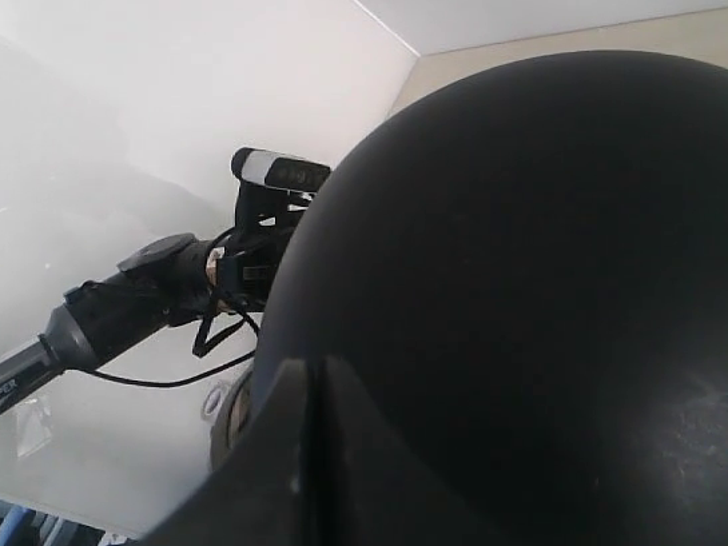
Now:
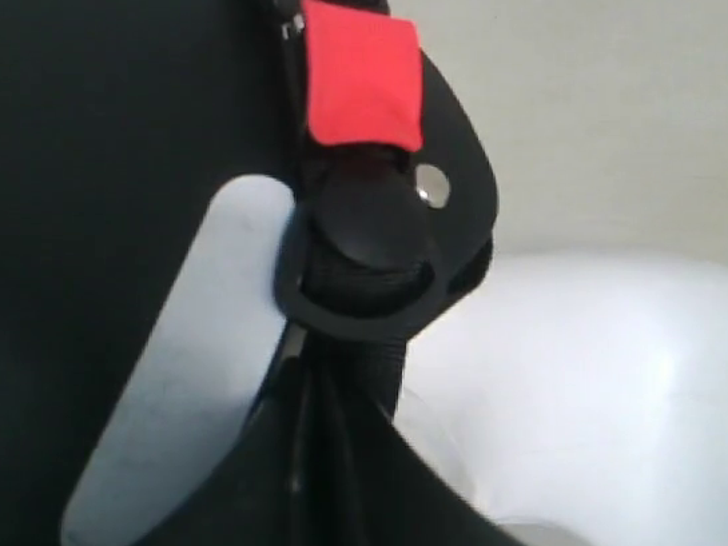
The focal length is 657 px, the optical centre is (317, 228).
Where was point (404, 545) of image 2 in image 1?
on the gripper
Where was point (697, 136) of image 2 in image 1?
out of view
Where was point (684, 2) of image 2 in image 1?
out of view
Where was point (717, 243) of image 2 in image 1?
out of view
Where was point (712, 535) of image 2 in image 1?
out of view
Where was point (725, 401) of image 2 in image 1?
out of view
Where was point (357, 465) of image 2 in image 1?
on the gripper
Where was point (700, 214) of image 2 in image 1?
out of view
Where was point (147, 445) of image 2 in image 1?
out of view
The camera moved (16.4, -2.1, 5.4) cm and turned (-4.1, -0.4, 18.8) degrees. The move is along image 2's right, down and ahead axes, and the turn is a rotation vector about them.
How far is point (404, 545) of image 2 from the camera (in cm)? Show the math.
Match in image 1: it moves with the camera, so can't triangulate
Estimated depth ~ 6.4 cm
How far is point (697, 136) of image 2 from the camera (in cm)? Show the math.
Match in image 1: out of view, so can't triangulate
Estimated depth ~ 37.7 cm
